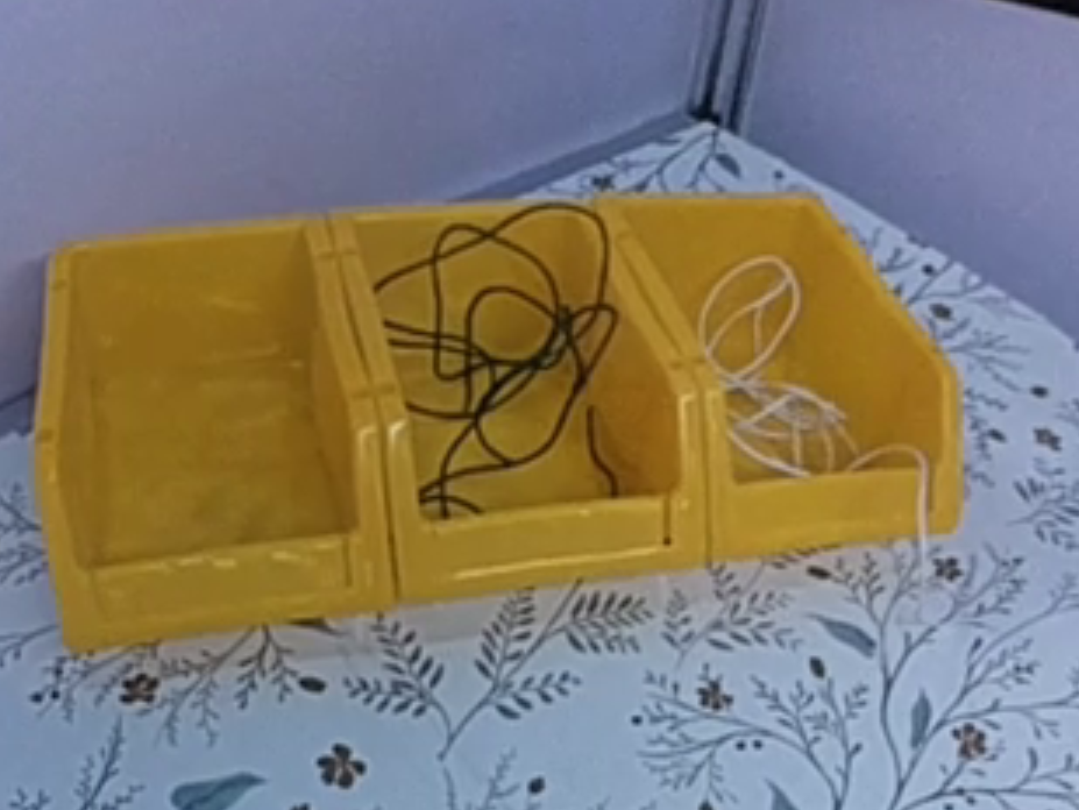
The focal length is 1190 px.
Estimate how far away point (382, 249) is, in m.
0.51
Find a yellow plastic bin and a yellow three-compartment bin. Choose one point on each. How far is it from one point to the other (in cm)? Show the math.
Yellow plastic bin: at (211, 487), depth ~ 49.4 cm
Yellow three-compartment bin: at (242, 396), depth ~ 52.9 cm
Gap in the image plane ~ 4.4 cm
Depth gap = 52.9 - 49.4 = 3.5 cm
Total distance = sqrt(gap in the image plane**2 + depth gap**2) = sqrt(4.4**2 + 3.5**2) = 5.6 cm
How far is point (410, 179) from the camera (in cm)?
64.9
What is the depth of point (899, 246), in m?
0.66
